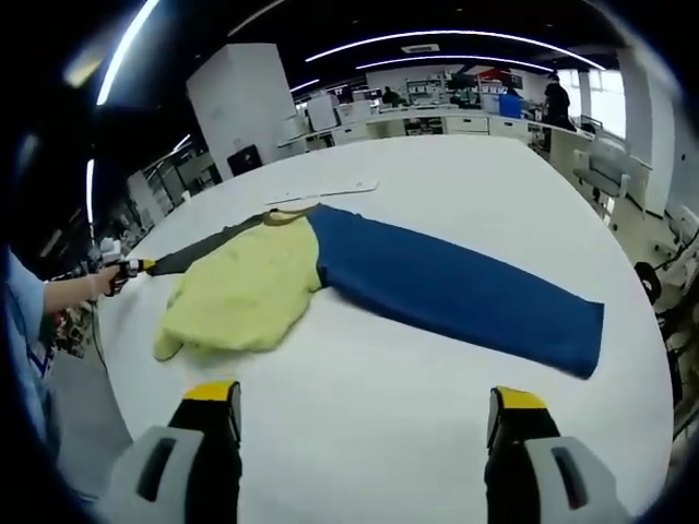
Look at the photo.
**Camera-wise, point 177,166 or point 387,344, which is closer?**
point 387,344

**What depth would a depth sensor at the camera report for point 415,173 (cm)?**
46.5 cm

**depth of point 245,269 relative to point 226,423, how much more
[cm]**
24.8 cm

